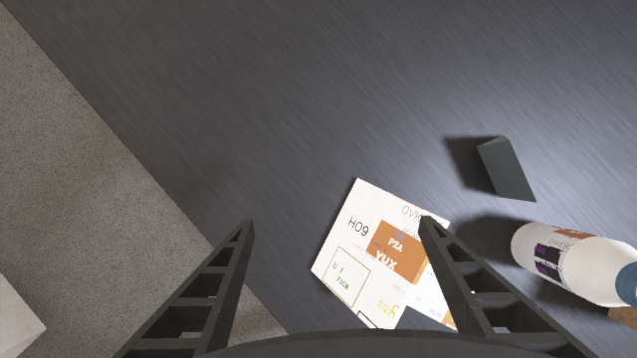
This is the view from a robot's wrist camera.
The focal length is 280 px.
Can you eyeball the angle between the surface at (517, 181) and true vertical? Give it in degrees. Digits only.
0
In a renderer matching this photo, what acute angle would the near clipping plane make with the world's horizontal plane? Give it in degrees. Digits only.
4
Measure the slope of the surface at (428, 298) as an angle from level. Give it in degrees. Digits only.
0
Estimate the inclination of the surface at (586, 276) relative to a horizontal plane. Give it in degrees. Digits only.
63
